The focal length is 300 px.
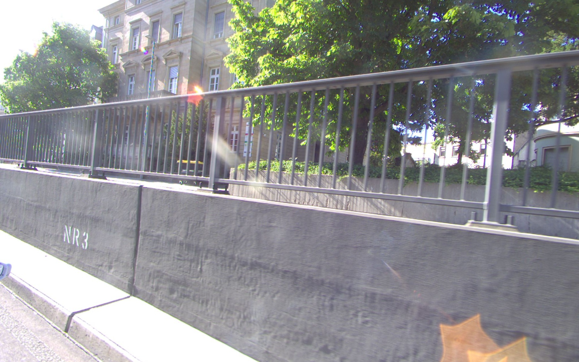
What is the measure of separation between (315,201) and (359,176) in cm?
142

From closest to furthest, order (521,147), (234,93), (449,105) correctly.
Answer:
(449,105) → (234,93) → (521,147)

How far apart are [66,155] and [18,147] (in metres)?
1.90

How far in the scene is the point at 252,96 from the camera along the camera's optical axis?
287 centimetres

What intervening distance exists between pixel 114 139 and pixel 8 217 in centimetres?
266

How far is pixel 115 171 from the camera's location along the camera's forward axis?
3923 millimetres

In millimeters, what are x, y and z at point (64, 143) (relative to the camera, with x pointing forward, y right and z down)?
(4714, -3584, -698)

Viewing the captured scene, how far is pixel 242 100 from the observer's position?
9.28 feet

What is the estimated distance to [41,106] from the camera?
24622 mm

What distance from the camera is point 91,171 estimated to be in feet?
13.8

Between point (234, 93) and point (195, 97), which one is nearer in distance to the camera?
point (234, 93)

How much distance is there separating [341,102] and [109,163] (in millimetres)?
3331

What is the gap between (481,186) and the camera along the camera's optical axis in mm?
6504

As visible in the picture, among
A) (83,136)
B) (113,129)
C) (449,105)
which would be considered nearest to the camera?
(449,105)

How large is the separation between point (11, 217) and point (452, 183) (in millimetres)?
8635

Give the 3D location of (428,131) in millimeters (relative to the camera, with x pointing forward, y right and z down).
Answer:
(2021, 932, -379)

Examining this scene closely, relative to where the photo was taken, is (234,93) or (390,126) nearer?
(390,126)

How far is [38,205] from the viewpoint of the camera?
4317mm

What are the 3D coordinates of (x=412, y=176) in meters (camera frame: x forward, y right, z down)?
(7.58, 3.10, -0.31)

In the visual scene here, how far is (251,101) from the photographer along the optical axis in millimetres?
2784

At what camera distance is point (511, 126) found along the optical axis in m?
1.80

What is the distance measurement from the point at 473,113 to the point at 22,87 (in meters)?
30.7

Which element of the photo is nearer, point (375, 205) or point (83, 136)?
point (83, 136)
